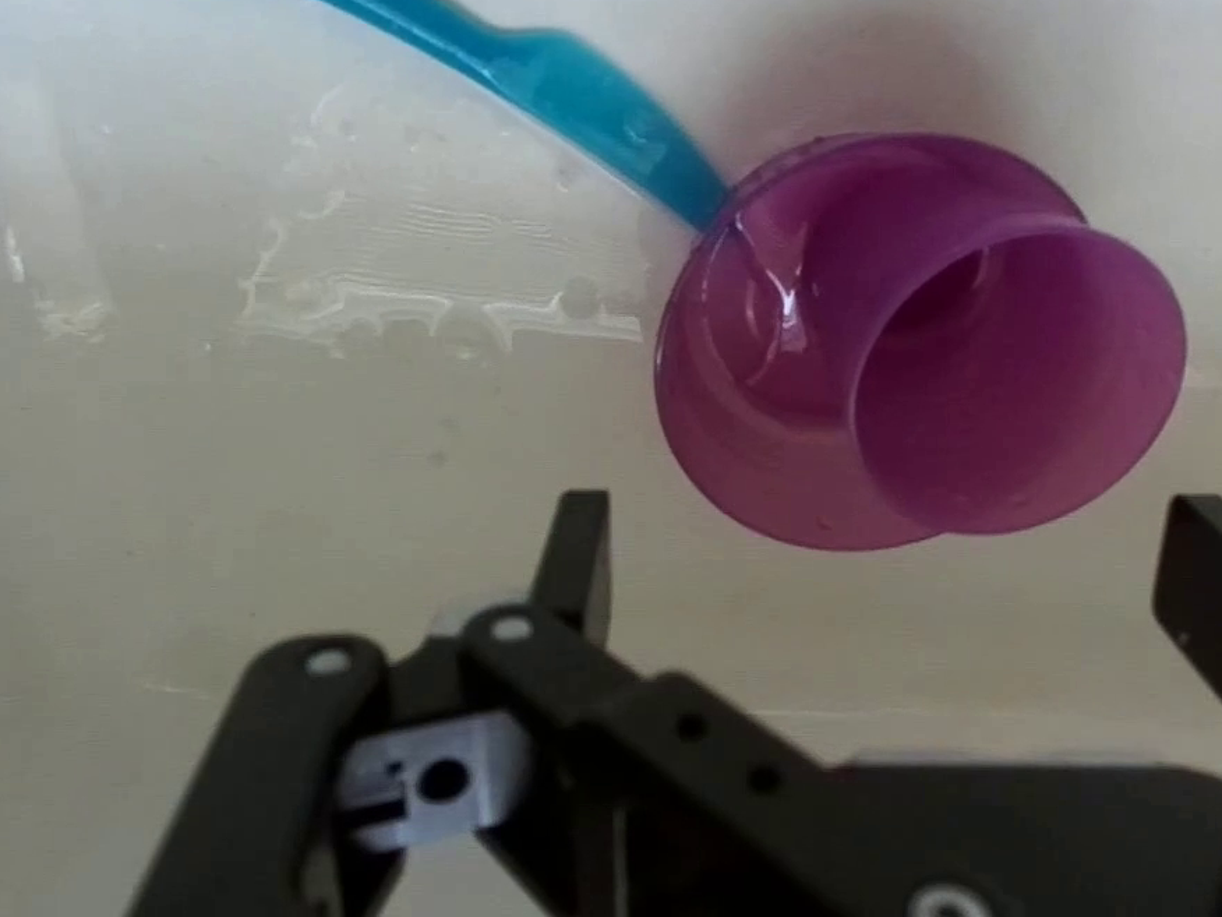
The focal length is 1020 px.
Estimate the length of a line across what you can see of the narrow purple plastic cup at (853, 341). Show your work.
Actual size ≈ 13.2 cm
Edge pixels: (658, 346), (1186, 335)
Apparent size = √((1186 - 658)² + (346 - 335)²) = 528 px
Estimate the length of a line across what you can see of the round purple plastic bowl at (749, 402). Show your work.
Actual size ≈ 13.2 cm
Edge pixels: (657, 341), (1186, 341)
Apparent size = 1186 - 657 = 529 px
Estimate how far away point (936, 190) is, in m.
0.249
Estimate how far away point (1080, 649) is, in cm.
38.4
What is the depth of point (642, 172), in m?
0.281
